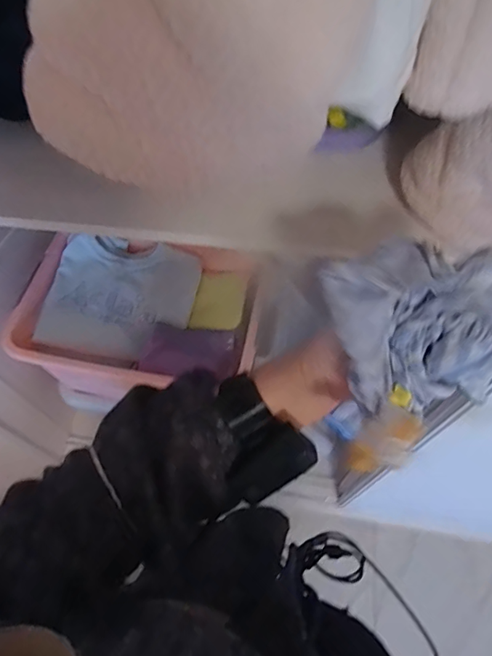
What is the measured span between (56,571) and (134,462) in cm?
8.6

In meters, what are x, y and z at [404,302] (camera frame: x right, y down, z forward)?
(0.111, -0.018, 0.324)

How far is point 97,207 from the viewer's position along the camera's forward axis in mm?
601

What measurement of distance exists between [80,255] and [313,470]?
0.814 m

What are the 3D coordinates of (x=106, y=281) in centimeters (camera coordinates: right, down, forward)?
(-30.2, -10.0, 94.2)

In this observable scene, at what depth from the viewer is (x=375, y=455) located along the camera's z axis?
0.280 meters

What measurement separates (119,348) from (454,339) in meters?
0.734

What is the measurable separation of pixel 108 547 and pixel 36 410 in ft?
2.119

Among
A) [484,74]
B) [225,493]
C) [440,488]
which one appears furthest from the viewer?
[440,488]

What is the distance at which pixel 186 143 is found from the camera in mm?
141

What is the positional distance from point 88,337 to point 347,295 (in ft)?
2.350

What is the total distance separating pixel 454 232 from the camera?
1.417 feet

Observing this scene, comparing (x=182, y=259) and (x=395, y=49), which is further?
(x=182, y=259)

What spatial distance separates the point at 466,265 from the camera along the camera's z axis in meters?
0.307

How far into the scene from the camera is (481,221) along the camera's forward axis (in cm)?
41.2

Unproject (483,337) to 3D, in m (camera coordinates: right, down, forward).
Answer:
(0.150, 0.005, 0.294)

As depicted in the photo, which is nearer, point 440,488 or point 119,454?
point 119,454

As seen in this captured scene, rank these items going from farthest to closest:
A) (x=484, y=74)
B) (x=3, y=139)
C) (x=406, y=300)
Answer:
(x=3, y=139) → (x=406, y=300) → (x=484, y=74)

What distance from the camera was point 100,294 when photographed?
0.926 meters

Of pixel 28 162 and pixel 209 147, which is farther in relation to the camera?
pixel 28 162

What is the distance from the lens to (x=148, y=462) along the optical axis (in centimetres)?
35.2

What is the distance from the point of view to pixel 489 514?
123.3cm

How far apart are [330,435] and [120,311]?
0.699 metres
